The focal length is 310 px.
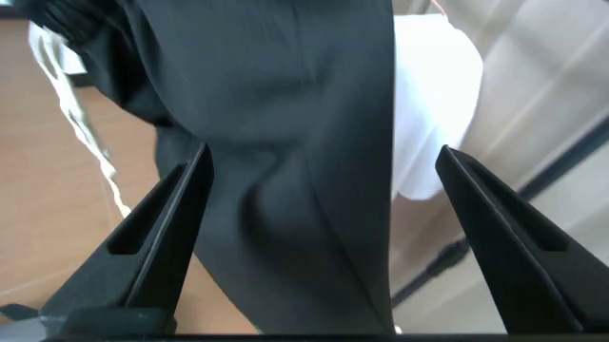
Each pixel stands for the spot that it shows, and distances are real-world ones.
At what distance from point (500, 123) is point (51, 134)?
1733 mm

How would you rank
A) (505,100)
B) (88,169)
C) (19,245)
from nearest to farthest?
(505,100) < (19,245) < (88,169)

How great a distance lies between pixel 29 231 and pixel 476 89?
4.753 ft

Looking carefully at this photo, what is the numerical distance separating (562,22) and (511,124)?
20.3 centimetres

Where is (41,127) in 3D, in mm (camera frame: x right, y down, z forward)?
(-1203, -193, 1389)

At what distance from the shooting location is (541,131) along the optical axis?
0.575m

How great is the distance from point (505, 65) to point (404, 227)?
1.993ft

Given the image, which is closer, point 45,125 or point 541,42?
point 541,42

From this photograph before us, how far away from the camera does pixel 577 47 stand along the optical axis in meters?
0.514

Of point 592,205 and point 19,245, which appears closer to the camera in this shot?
point 592,205

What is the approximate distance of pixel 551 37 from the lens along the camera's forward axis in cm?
52.9

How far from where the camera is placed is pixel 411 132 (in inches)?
24.70

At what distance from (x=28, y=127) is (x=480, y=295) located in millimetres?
1891

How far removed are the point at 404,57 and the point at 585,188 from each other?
0.405 m

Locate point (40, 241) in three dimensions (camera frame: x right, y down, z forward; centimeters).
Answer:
(-93.5, 25.6, 107.4)

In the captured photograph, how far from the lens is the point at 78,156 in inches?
52.99

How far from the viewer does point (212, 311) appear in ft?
3.546

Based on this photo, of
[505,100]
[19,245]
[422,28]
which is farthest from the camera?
[19,245]

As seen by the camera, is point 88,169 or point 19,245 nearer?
point 19,245

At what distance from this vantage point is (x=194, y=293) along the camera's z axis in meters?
1.102

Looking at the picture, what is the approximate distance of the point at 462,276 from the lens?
2.901 feet

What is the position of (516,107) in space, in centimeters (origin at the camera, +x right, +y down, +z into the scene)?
(43.6, -12.8, 62.9)

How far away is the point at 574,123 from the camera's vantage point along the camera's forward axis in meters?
0.519
